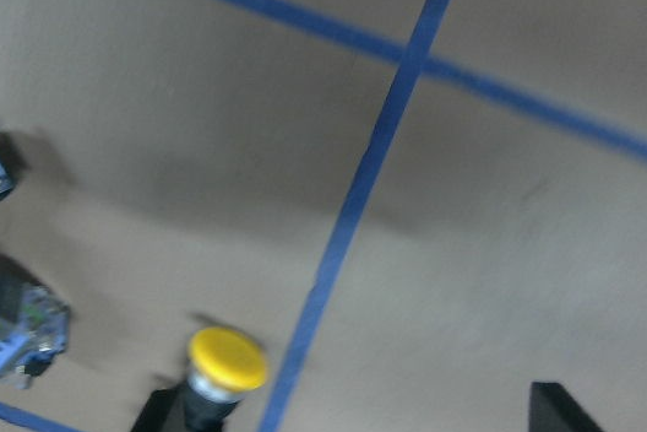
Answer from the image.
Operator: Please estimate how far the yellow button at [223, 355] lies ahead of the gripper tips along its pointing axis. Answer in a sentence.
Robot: Counting only the direction the gripper points, the yellow button at [223, 355] is ahead of the jaw tips by 10 cm.
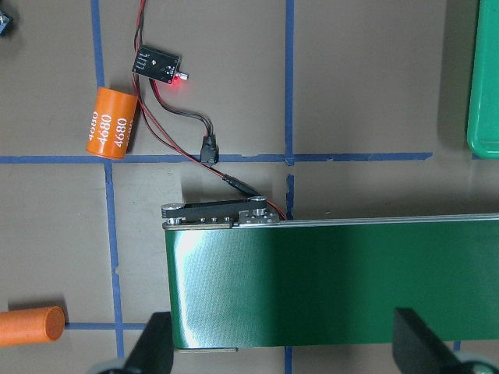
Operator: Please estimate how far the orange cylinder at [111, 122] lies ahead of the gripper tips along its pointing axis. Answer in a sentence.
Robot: Counting only the direction the gripper points, the orange cylinder at [111, 122] is ahead of the jaw tips by 28 cm.
